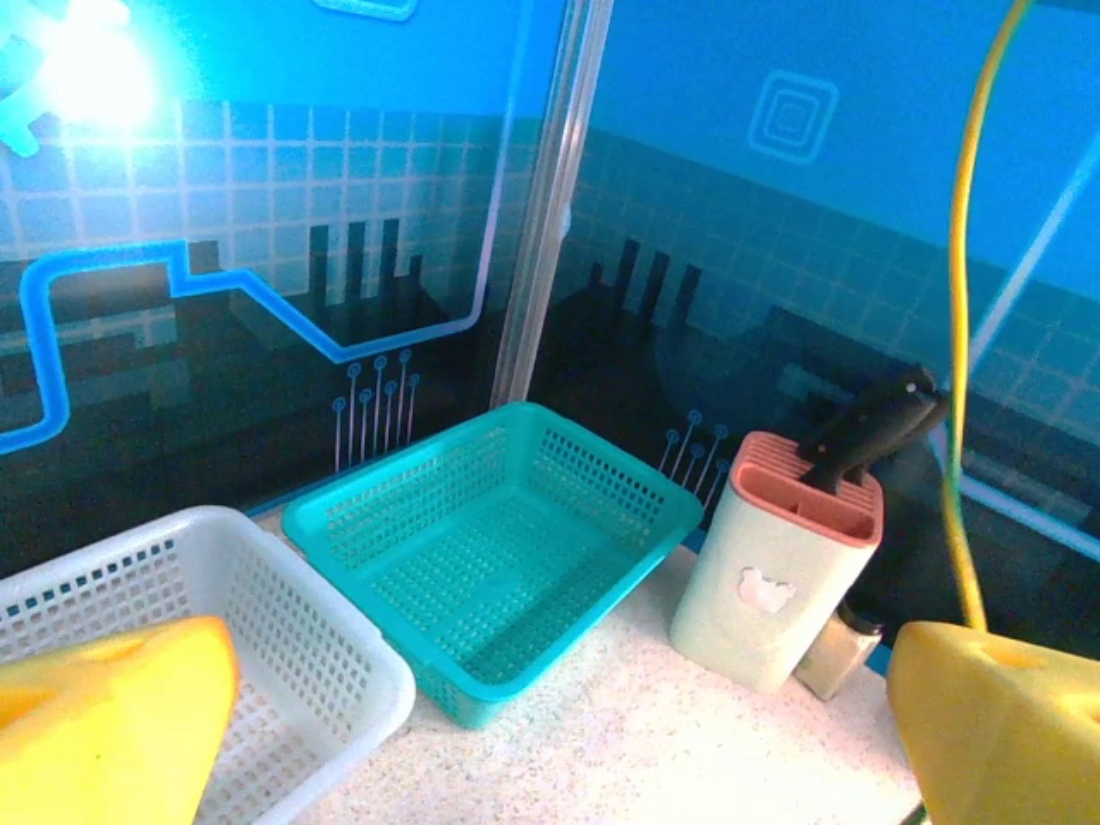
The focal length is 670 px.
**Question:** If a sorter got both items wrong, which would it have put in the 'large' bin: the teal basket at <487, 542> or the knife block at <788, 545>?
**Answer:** The knife block

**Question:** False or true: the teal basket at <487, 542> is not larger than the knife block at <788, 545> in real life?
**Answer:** False

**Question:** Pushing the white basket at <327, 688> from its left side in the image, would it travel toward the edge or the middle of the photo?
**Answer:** The middle

